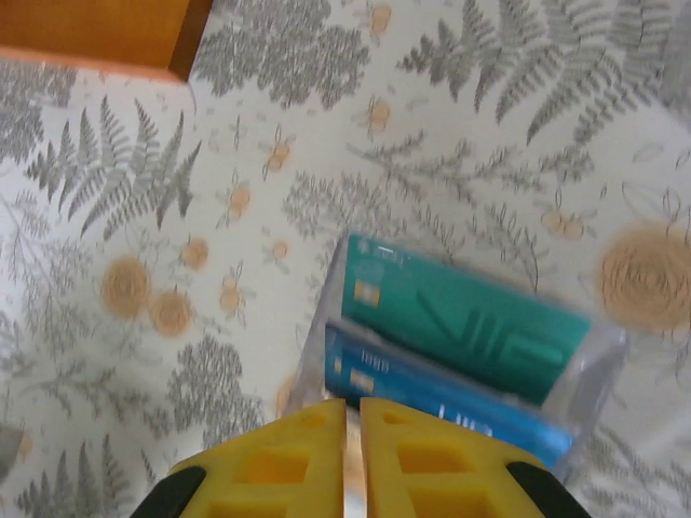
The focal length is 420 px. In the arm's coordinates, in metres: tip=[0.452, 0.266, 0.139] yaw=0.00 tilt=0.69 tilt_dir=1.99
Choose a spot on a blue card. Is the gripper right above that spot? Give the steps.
Blue card: at (432, 394)
Going straight down, the gripper lands at: (410, 384)
Error right in the picture ≈ 0.008 m
Error up in the picture ≈ -0.004 m
Picture right, in the arm's axes = (cos(yaw), sin(yaw)) = (cos(0.00), sin(0.00)) = (1.000, 0.000)
Picture up, in the arm's axes = (-sin(yaw), cos(yaw)) = (0.000, 1.000)
Move = error right * picture right + error up * picture up = 0.008 * (1.000, 0.000) + (-0.004) * (0.000, 1.000) = (0.008, -0.004) m
New position = tip + move = (0.452, 0.266) + (0.008, -0.004) = (0.460, 0.262) m
Length of the move = sqrt(0.008^2 + (-0.004)^2) = 0.009 m
Lined up (within 0.02 m)? 0.009 < 0.02, so yes
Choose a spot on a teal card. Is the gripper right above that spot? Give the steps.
Teal card: at (475, 318)
Going straight down, the gripper lands at: (410, 384)
Error right in the picture ≈ 0.026 m
Error up in the picture ≈ 0.023 m
Picture right, in the arm's axes = (cos(yaw), sin(yaw)) = (cos(0.00), sin(0.00)) = (1.000, 0.000)
Picture up, in the arm's axes = (-sin(yaw), cos(yaw)) = (0.000, 1.000)
Move = error right * picture right + error up * picture up = 0.026 * (1.000, 0.000) + 0.023 * (0.000, 1.000) = (0.026, 0.023) m
New position = tip + move = (0.452, 0.266) + (0.026, 0.023) = (0.478, 0.289) m
Length of the move = sqrt(0.026^2 + 0.023^2) = 0.035 m
Lined up (within 0.02 m)? 0.035 >= 0.02, so no
